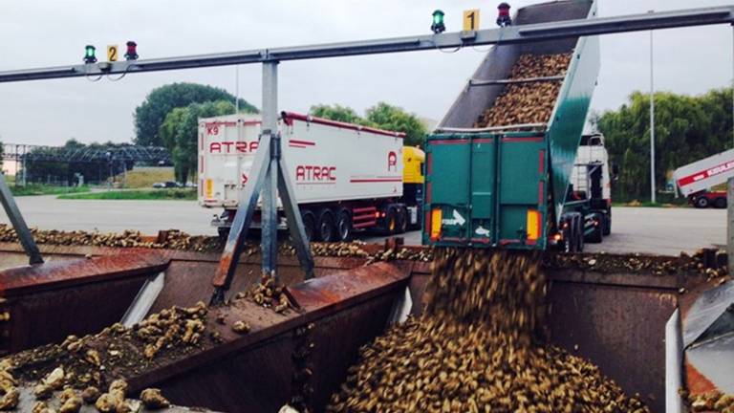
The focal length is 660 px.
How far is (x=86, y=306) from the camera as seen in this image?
20.8 feet

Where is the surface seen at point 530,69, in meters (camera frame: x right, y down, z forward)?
(2.25, -1.89, 9.03)

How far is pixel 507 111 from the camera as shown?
26.2 ft

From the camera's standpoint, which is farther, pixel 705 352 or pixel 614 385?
pixel 614 385

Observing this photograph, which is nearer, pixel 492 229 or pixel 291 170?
pixel 492 229

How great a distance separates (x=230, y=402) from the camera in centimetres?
406

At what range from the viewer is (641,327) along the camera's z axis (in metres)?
5.69

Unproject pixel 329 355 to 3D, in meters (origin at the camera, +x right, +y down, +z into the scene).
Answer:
(-0.31, 1.21, 5.36)

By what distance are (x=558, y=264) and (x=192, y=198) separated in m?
46.0

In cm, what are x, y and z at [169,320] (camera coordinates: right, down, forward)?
(-122, 70, 405)

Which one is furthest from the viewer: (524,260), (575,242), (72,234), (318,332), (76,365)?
(575,242)

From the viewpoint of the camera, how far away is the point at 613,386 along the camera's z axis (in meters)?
5.51

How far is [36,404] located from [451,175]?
179 inches

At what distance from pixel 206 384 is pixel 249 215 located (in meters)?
2.32

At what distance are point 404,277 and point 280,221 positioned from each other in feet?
22.9

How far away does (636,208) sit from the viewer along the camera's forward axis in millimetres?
38531

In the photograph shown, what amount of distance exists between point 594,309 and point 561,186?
203cm

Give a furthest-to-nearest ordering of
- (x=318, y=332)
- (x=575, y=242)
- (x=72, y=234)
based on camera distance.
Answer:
1. (x=575, y=242)
2. (x=72, y=234)
3. (x=318, y=332)

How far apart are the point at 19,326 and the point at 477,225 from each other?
4.22 metres

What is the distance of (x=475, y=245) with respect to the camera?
20.7 feet

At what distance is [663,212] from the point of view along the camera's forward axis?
110ft

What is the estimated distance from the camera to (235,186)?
1391 cm

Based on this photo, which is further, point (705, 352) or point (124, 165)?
point (124, 165)
